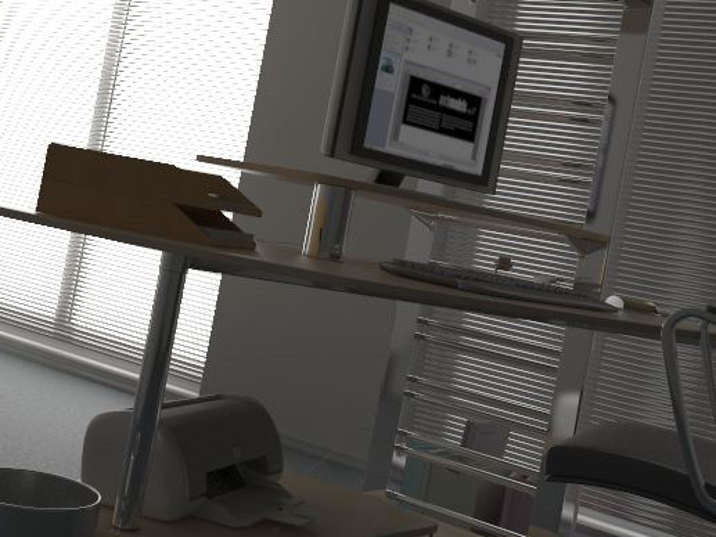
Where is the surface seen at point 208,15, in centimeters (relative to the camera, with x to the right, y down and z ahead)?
(-60, -101, 483)

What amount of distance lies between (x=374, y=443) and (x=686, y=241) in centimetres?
120

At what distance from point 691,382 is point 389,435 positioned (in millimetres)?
1041

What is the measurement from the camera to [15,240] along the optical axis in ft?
17.7

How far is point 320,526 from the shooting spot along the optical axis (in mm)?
2160

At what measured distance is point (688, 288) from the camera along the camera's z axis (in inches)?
145

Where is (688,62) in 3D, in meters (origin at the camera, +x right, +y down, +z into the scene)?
(1.00, -0.62, 3.72)

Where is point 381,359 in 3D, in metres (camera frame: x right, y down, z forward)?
(0.08, 0.30, 4.18)

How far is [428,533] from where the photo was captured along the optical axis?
2.32 metres

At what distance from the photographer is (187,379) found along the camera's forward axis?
15.6 feet

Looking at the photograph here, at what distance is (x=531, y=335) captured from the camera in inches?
156

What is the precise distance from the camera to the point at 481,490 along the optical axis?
3566 millimetres

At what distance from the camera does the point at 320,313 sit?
14.2 feet

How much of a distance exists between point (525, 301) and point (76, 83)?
3.76 metres

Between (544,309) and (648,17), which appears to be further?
(648,17)

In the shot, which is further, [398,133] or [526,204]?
[526,204]

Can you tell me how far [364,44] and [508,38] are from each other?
17.0 inches

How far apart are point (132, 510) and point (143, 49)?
3429 mm

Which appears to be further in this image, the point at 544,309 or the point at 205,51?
the point at 205,51

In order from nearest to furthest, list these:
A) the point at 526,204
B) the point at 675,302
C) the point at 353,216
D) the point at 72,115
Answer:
the point at 675,302 → the point at 526,204 → the point at 353,216 → the point at 72,115

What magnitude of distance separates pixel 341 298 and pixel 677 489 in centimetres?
256

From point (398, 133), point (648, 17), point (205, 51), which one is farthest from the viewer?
point (205, 51)

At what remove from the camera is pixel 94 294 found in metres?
5.08
